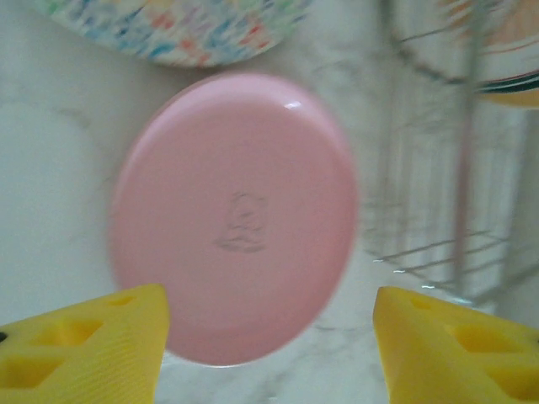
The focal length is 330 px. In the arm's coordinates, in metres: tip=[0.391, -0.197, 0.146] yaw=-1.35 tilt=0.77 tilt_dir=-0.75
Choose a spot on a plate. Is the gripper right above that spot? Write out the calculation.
Plate: pixel (237, 219)
Going straight down, the gripper lands at: (135, 227)
Error right in the picture ≈ 0.074 m
Error up in the picture ≈ -0.001 m
Picture right, in the arm's axes = (cos(yaw), sin(yaw)) = (cos(-1.35), sin(-1.35)) = (0.219, -0.976)
Picture up, in the arm's axes = (-sin(yaw), cos(yaw)) = (0.976, 0.219)
Move = error right × picture right + error up × picture up = 0.074 × (0.219, -0.976) + (-0.001) × (0.976, 0.219) = (0.015, -0.072) m
Target = tip + move = (0.391, -0.197) + (0.015, -0.072) = (0.406, -0.269) m
Distance to move = √(0.015² + (-0.072)²) = 0.074 m
Lined up (within 0.02 m)? 0.074 ≥ 0.02, so no
